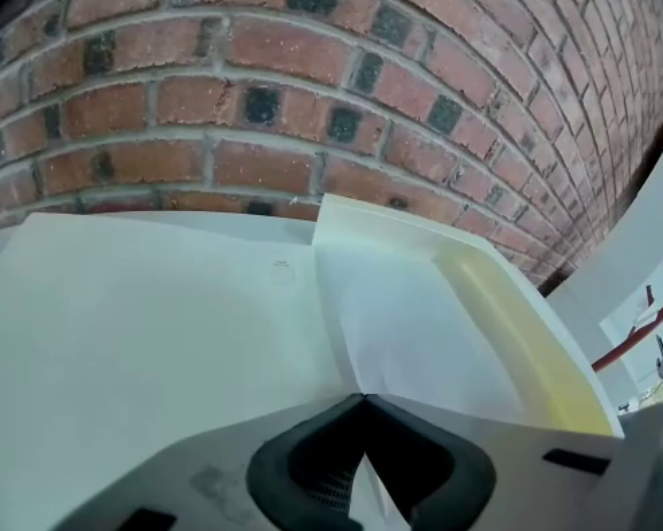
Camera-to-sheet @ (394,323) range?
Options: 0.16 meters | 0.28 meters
0.16 meters
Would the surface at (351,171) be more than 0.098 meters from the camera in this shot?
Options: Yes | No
Yes
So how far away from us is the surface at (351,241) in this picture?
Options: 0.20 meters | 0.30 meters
0.20 meters
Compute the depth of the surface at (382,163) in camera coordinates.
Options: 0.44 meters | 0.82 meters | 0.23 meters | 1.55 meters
0.23 meters
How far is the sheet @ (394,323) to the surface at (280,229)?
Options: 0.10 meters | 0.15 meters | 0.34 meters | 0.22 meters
0.15 meters
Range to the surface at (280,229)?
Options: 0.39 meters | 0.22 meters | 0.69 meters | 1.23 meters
0.22 meters
